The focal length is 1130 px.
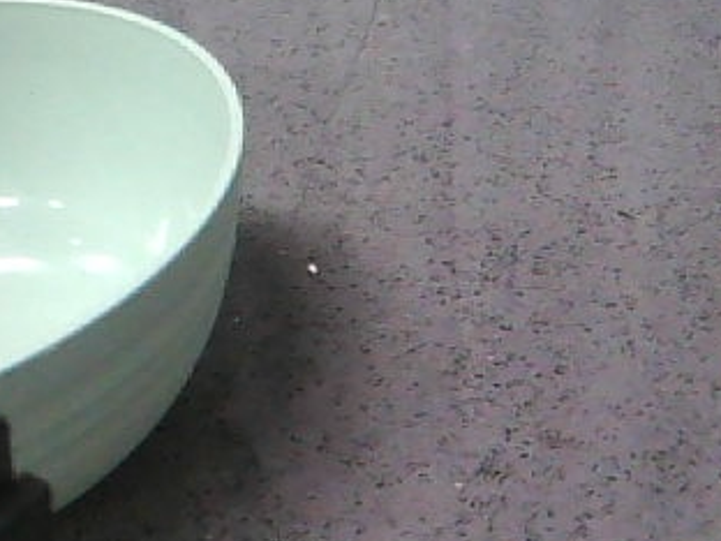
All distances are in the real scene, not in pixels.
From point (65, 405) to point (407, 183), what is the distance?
8.54 inches

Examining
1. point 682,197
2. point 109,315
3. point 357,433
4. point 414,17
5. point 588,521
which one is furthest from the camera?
point 414,17

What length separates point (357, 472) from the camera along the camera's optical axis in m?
0.330

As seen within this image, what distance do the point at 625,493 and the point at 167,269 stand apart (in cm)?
14.7

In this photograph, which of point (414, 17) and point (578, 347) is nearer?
point (578, 347)

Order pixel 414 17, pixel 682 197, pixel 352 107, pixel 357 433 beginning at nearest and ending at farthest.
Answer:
pixel 357 433
pixel 682 197
pixel 352 107
pixel 414 17

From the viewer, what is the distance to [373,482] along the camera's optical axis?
0.327 metres

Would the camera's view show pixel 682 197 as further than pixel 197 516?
Yes

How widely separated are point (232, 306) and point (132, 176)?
0.055 m

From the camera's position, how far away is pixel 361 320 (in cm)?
38.0

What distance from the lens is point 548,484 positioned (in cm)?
32.3

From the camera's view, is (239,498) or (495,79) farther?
(495,79)

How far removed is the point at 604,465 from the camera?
32.7 centimetres

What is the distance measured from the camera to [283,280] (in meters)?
0.398

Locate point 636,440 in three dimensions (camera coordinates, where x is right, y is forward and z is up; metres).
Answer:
(0.080, 0.334, -0.049)

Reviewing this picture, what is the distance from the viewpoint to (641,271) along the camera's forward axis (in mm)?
391

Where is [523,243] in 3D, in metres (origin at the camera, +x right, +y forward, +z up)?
(0.058, 0.407, 0.010)

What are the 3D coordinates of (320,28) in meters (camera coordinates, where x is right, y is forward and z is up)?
(-0.020, 0.543, 0.117)

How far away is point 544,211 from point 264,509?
0.534 feet

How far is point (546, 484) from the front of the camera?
0.323 meters

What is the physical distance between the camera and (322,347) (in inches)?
14.56

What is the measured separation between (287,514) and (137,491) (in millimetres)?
44

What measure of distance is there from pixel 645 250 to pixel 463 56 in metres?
0.157
